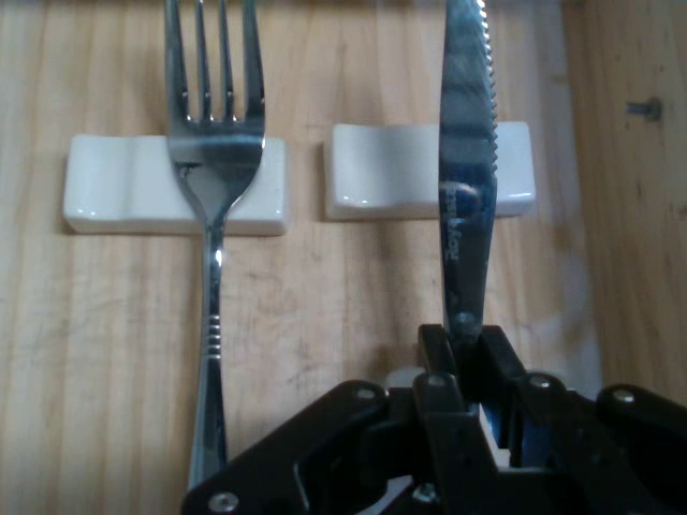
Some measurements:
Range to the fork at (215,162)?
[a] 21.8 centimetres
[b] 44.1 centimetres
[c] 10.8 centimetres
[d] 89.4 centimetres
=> a
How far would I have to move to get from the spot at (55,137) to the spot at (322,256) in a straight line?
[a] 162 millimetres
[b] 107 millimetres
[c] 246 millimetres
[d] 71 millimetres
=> b
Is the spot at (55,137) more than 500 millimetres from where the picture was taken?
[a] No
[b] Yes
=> a
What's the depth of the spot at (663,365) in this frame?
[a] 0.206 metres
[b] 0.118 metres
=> a
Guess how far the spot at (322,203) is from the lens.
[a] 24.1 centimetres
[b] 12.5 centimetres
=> a
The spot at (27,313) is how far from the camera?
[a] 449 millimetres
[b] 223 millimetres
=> b
